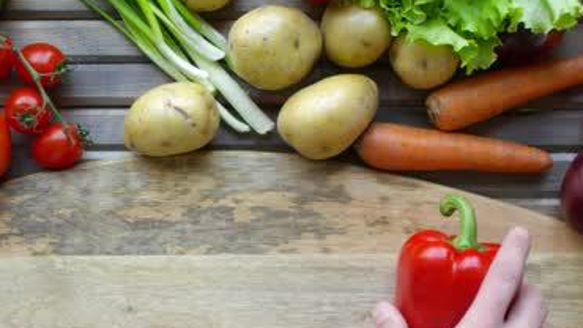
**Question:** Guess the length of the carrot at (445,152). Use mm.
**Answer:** 156 millimeters

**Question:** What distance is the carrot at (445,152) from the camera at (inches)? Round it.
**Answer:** 39 inches

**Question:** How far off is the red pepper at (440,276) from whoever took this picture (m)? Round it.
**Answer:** 0.92 meters

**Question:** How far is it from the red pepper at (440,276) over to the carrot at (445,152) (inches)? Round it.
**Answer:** 5 inches

